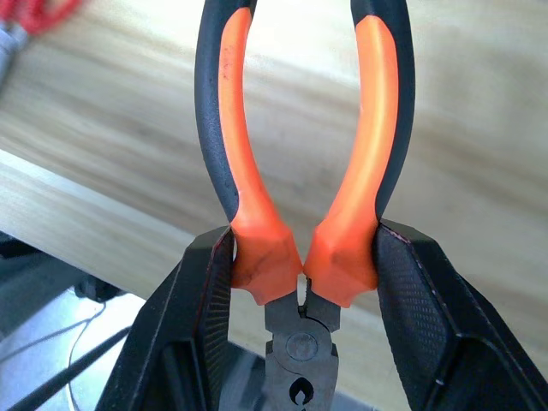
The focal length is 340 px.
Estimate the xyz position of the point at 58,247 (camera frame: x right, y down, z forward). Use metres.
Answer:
(-0.153, 0.031, 0.243)

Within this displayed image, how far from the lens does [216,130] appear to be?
0.273 ft

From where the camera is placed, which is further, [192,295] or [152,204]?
[152,204]

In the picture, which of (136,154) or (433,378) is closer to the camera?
(433,378)

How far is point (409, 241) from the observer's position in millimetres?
75

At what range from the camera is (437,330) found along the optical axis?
0.204 ft

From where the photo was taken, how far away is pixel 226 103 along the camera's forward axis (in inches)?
3.24

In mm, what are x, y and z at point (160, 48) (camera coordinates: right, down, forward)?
(-76, -110, 235)

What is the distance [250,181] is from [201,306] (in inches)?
1.34

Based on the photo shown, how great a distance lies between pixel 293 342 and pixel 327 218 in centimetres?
3.7

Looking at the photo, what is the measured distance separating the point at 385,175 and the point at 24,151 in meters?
0.267

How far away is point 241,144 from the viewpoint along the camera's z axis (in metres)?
0.084

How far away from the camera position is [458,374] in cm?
6.2

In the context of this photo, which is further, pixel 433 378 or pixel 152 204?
pixel 152 204

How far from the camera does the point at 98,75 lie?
24.0 centimetres

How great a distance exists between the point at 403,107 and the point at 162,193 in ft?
0.609

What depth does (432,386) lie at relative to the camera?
2.53 inches

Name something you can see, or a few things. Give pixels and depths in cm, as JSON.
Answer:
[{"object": "pliers", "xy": [259, 227], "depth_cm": 8.7}]
